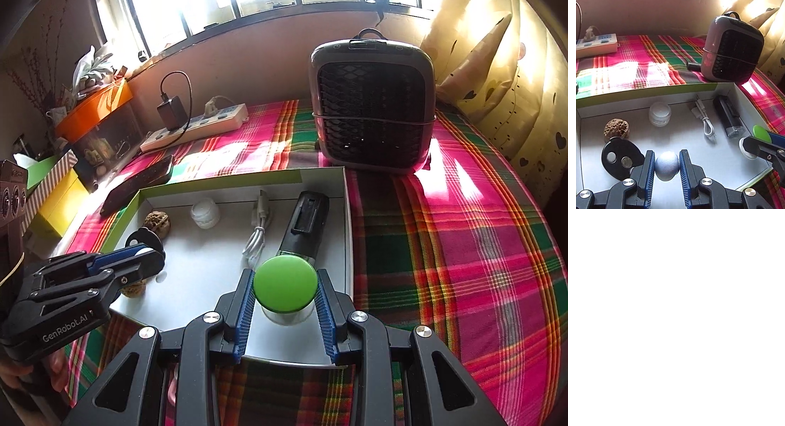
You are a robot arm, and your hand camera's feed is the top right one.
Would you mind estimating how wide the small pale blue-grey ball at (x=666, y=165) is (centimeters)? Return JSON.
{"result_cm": 2.3}
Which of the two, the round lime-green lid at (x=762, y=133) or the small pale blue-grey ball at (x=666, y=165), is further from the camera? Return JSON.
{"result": "round lime-green lid"}
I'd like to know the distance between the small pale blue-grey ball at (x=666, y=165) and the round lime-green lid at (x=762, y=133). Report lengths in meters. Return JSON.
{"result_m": 0.119}
